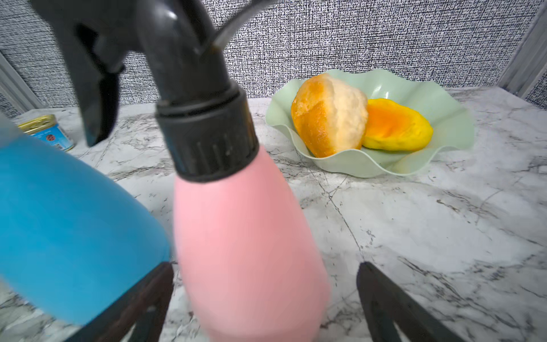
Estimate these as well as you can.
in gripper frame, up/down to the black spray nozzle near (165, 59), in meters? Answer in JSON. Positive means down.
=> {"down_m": -0.089}
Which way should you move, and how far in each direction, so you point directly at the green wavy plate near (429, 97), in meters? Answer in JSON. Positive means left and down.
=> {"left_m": -0.210, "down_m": -0.052}
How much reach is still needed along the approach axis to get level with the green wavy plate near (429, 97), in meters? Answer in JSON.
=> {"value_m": 0.198}
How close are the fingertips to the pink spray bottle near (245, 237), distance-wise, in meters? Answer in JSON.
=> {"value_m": 0.034}
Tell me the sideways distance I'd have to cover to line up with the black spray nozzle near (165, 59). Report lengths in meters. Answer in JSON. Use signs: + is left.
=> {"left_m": 0.028}
